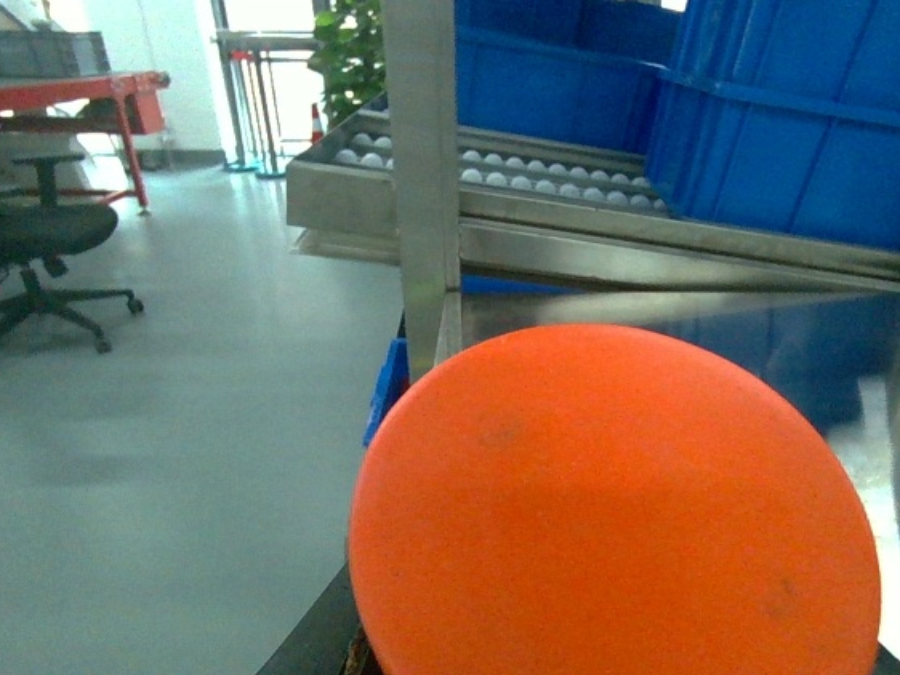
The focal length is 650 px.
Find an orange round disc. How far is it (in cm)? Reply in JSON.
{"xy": [614, 555], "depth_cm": 6.2}
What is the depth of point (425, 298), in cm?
73.5
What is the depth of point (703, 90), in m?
0.76
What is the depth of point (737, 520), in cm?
6.3
